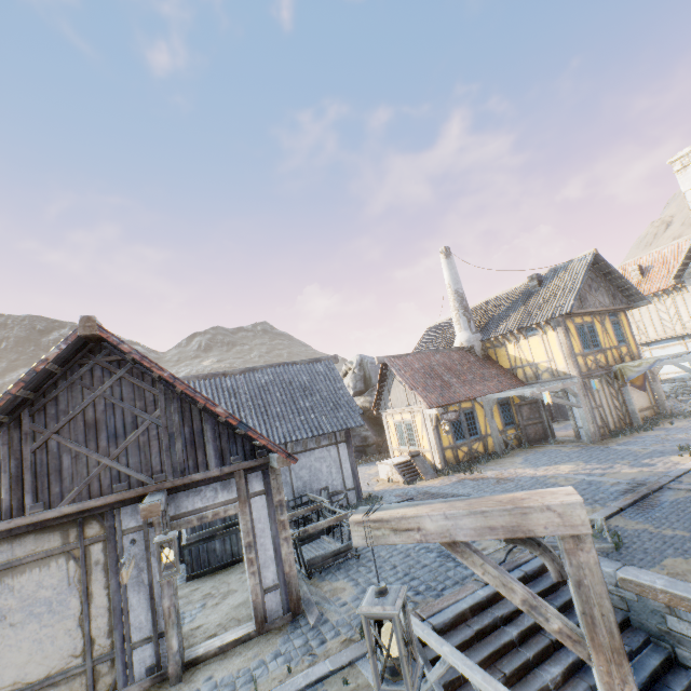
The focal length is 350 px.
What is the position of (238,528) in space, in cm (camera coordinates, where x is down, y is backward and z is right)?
(538, -1016, -316)

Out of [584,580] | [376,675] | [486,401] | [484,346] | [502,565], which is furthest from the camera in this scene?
[484,346]

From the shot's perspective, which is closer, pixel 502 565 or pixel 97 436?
pixel 97 436

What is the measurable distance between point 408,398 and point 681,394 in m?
19.4

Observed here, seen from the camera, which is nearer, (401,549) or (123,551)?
(123,551)

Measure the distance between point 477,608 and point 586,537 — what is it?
5370 millimetres

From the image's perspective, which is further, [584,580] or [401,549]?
[401,549]

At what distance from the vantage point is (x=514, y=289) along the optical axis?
21.3m

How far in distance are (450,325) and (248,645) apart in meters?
22.5

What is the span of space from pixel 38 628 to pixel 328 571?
5.39m

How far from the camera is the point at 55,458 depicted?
18.5 feet

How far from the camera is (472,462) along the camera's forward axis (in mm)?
15617

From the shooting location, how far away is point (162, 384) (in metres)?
6.48

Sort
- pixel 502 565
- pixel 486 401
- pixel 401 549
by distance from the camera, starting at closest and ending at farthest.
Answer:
1. pixel 502 565
2. pixel 401 549
3. pixel 486 401

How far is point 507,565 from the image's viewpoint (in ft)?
22.8

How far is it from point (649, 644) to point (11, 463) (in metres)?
10.8

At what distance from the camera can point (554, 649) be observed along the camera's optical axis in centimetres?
562

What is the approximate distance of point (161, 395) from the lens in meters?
6.43

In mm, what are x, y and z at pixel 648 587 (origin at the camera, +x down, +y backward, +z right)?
(4029, -5742, 5033)

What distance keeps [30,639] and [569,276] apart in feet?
70.7

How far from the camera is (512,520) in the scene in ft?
7.07

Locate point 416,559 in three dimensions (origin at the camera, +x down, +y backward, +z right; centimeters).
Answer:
(500, -805, 165)

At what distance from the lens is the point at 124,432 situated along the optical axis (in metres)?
6.10
